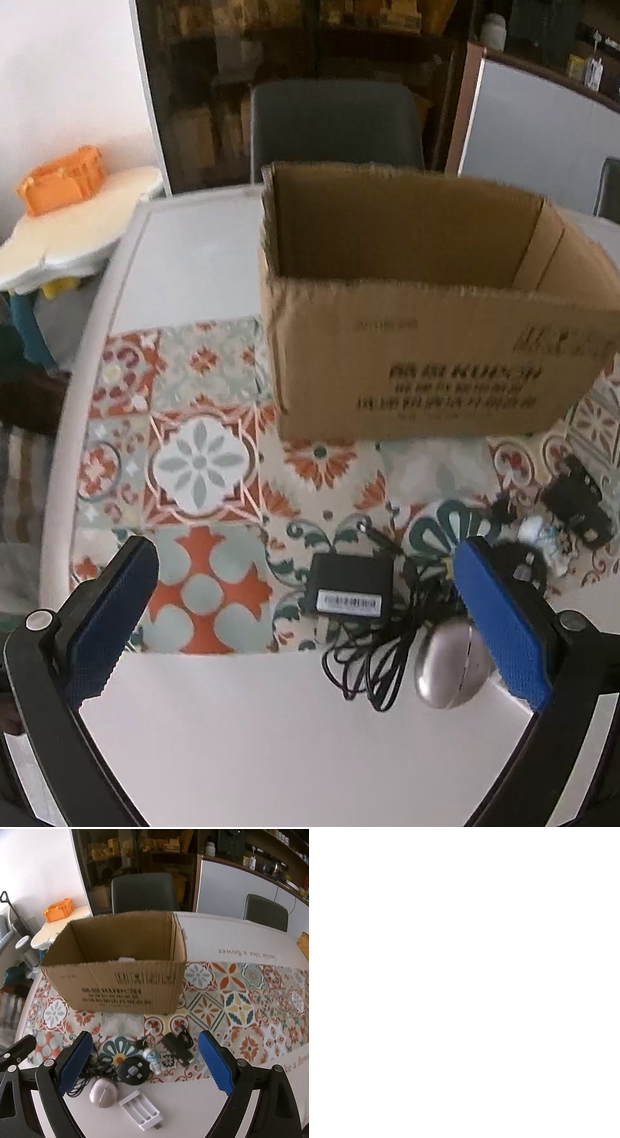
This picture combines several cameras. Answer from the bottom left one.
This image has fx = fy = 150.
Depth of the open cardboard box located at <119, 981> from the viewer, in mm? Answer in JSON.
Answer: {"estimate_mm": 207}
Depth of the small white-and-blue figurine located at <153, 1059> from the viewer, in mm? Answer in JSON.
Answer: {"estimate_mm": 226}
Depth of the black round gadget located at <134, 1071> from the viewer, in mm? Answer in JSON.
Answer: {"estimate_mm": 211}
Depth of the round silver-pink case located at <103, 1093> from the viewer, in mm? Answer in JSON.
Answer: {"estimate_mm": 182}
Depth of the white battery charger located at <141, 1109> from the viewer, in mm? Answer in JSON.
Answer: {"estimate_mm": 184}
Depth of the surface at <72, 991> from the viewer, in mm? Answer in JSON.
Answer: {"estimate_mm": 233}
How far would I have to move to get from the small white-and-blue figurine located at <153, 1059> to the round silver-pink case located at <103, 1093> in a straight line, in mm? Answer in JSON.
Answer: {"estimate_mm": 107}
